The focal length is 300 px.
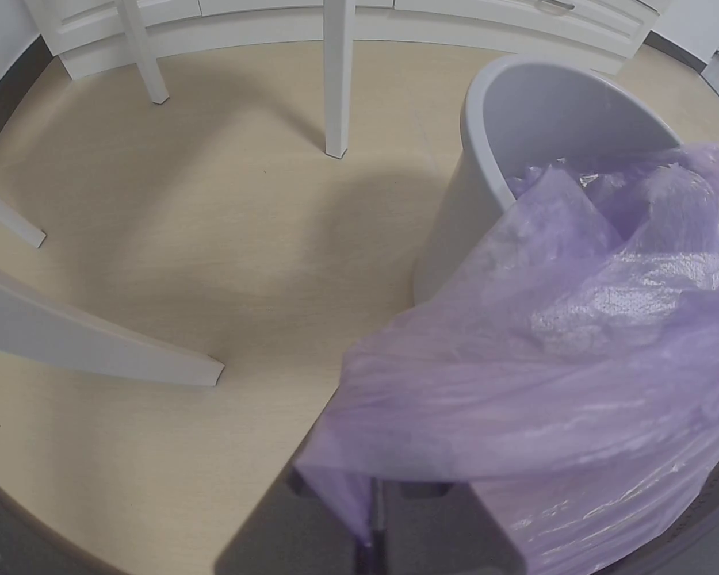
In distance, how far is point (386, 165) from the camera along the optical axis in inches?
16.03

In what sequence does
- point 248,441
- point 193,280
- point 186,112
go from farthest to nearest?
point 186,112 > point 193,280 > point 248,441

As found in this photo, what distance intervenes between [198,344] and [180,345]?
0.074ft

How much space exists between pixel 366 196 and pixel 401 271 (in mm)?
114

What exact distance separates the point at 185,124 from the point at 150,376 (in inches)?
16.95

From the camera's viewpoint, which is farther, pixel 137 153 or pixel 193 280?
pixel 137 153

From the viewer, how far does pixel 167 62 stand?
1.528 ft

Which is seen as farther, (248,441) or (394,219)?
(394,219)

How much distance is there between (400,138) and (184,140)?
0.35 meters

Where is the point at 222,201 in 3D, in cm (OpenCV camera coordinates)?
(-18.6, -11.1, 36.9)

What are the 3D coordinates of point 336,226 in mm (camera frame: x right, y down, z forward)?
(-29, -77, 369)

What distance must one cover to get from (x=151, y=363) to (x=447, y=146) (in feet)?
1.55

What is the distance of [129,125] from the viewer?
403 millimetres

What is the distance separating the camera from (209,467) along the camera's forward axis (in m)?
0.27

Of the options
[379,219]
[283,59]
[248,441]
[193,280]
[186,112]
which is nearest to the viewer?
[248,441]

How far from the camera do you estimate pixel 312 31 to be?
488 mm

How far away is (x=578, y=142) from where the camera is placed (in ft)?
0.68

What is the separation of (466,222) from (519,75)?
0.12m

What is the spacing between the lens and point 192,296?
0.33 metres

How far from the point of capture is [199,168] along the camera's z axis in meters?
0.38

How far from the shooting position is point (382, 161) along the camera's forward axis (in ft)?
1.34

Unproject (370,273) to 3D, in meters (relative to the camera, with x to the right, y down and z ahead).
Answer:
(0.013, -0.017, 0.353)

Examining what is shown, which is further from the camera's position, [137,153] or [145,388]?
[137,153]
